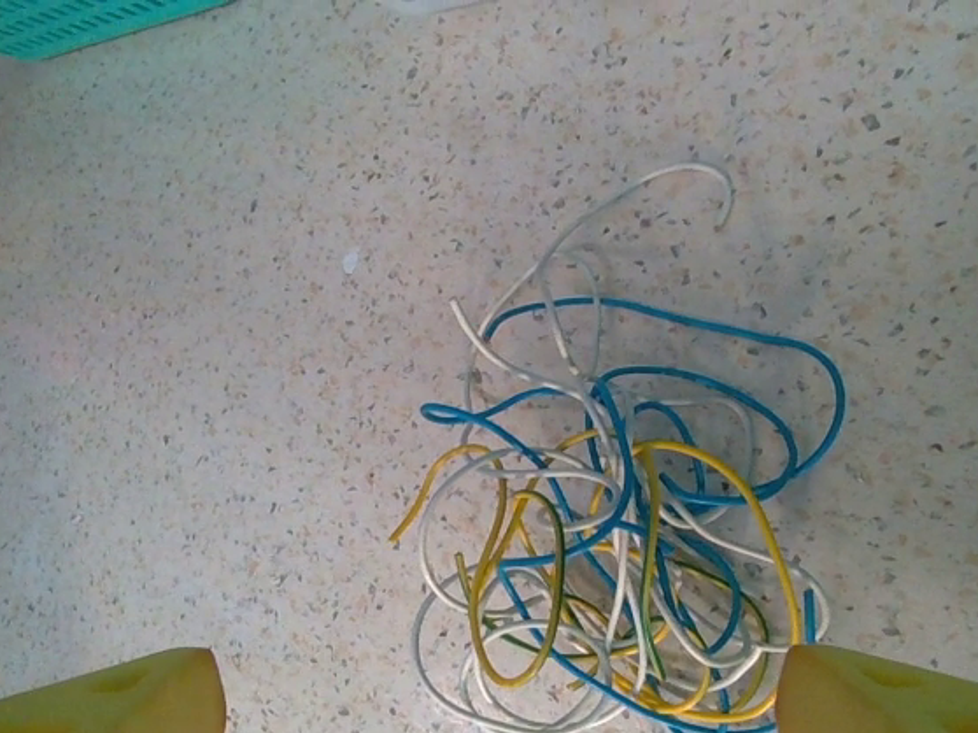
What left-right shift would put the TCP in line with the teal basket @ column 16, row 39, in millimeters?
246 millimeters to the left
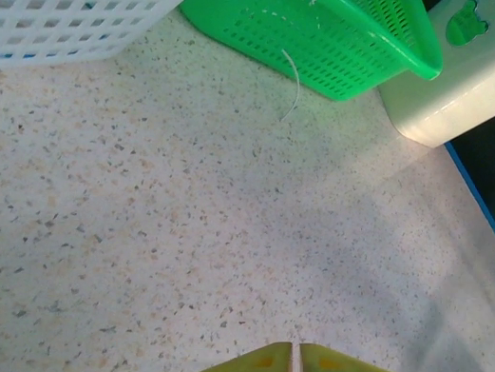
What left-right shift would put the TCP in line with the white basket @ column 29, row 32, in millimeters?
109 millimeters to the left
